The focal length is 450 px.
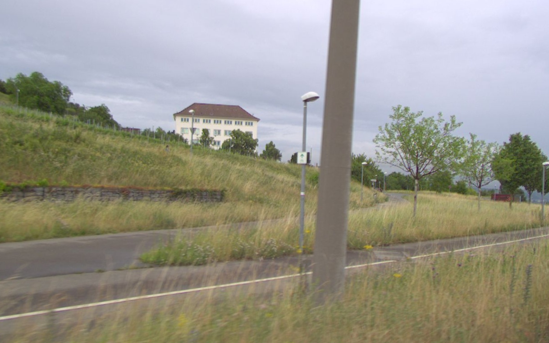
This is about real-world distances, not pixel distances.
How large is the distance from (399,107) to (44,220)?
15422 millimetres

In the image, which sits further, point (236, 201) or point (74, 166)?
point (236, 201)

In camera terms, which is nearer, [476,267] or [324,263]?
[476,267]

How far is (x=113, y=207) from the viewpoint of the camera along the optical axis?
1566cm

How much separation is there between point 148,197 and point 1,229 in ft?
29.6

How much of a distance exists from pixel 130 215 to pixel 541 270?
1335cm

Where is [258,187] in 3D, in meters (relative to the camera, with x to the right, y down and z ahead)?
(-1.05, 0.98, 27.85)

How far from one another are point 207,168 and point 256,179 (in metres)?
6.03

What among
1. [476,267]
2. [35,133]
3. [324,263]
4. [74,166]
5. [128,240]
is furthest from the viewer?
[35,133]

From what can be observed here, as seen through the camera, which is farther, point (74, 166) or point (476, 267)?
point (74, 166)

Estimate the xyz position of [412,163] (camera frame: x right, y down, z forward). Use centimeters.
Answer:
(658, -34, 2152)

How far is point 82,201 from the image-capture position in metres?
17.0

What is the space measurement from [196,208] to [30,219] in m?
7.88

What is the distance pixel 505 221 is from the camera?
74.9 feet

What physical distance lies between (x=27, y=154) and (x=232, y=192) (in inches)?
410

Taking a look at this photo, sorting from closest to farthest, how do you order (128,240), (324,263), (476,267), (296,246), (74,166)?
(296,246), (476,267), (324,263), (128,240), (74,166)

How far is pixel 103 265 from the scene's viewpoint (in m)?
8.67

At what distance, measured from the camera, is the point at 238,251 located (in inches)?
404

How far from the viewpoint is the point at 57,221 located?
1241cm

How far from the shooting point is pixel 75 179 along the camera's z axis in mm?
19642

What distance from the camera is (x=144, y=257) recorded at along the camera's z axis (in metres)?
9.47

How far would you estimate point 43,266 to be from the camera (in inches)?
329

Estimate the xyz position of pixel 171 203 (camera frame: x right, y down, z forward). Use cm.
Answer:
(-443, 132, 1918)
